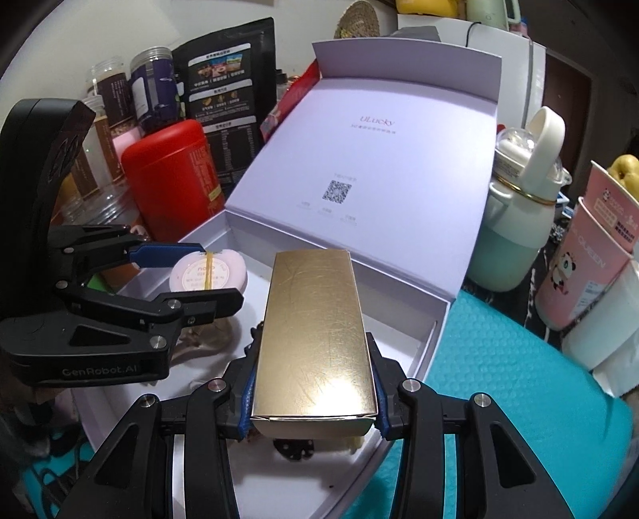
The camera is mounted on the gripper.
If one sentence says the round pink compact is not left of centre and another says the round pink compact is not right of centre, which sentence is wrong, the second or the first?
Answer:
the first
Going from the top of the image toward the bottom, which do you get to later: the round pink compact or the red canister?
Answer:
the round pink compact
